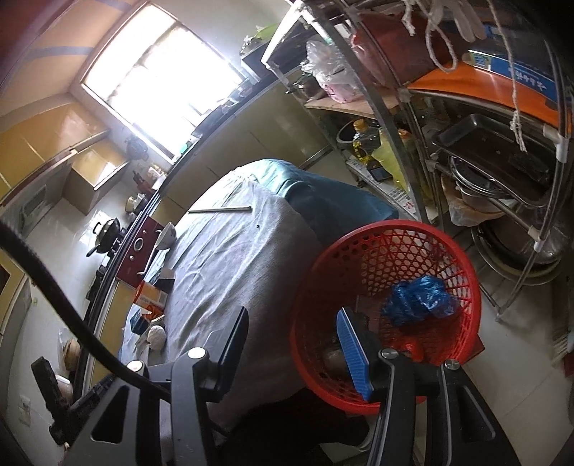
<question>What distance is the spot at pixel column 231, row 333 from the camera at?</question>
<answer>9.2 cm</answer>
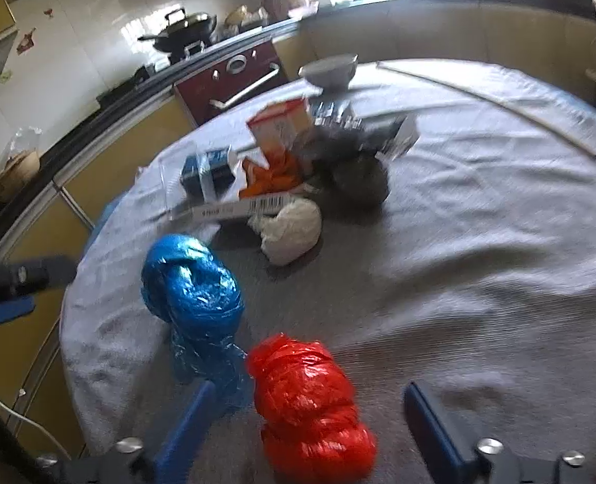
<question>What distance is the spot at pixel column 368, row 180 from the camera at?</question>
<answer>24.1 cm</answer>
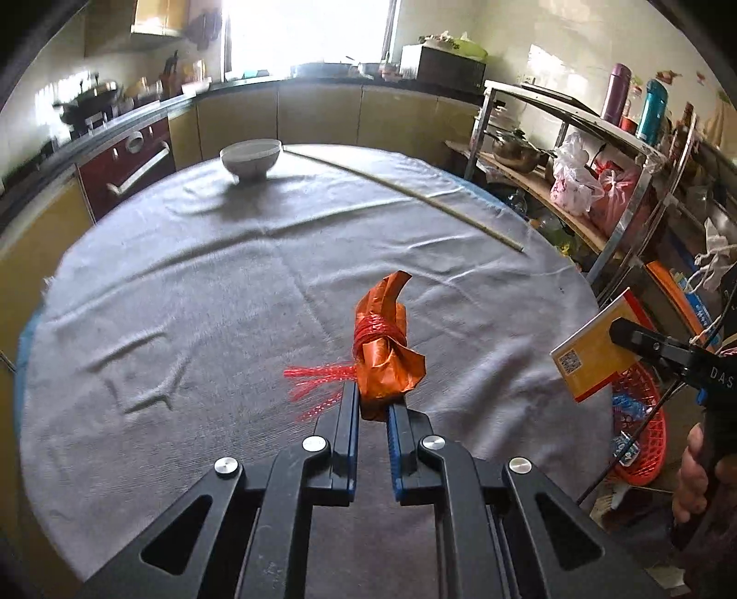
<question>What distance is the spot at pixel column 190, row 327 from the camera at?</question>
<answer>23.1 cm</answer>
